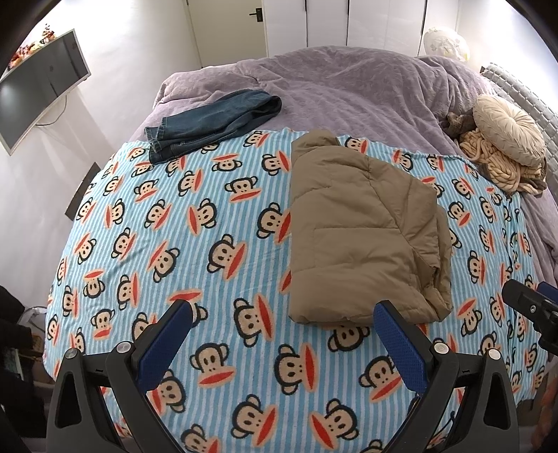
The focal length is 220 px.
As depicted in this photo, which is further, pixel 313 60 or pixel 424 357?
pixel 313 60

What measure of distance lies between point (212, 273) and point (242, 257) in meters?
0.063

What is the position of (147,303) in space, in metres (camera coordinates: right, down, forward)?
(-0.251, 0.144, 0.341)

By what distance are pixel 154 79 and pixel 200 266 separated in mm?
2088

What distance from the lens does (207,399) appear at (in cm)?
25.0

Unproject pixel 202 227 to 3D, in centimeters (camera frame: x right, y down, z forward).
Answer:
(-15.5, 0.2, 42.5)

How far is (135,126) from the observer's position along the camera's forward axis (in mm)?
1406

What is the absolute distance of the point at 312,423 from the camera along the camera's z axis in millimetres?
219

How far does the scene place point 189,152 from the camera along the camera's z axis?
565 mm

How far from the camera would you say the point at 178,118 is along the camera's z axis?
619 millimetres

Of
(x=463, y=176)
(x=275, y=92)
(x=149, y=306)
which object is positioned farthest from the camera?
(x=275, y=92)

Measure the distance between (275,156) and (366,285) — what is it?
0.389m

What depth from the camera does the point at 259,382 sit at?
0.269m

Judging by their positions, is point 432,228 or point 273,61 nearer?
point 432,228

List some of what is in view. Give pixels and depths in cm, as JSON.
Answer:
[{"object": "folded tan puffer jacket", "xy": [361, 230], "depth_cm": 29.1}, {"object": "monkey-print blanket", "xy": [181, 251], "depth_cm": 39.8}]

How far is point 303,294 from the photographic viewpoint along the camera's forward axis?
0.278 metres

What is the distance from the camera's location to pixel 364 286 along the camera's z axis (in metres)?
0.255
